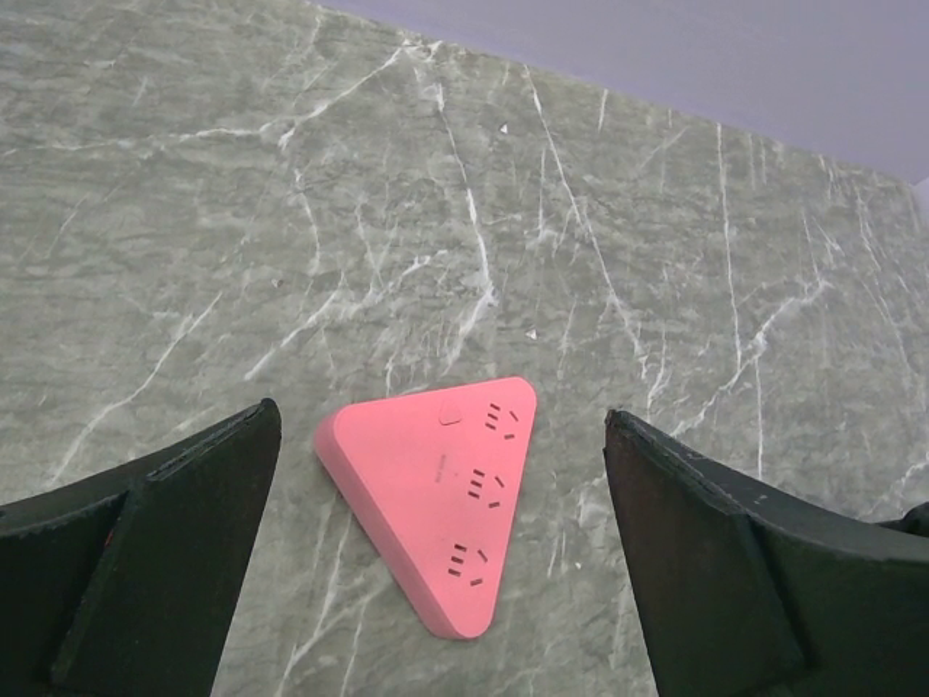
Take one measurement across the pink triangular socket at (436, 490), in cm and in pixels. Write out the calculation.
True span ≈ 12.6 cm
Opposite edges: (420, 392), (462, 638)
Span in the image = √((462 - 420)² + (638 - 392)²) = 250 px
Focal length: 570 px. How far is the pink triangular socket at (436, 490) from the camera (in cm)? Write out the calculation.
Depth = focal length × true span / span in the image = 570 × 12.6 / 250 = 28.7 cm
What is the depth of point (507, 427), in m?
0.336
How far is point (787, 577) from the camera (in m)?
0.065
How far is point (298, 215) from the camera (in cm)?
38.1
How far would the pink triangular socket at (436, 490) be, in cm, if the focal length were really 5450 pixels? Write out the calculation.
Depth = focal length × true span / span in the image = 5450 × 12.6 / 250 = 274.7 cm
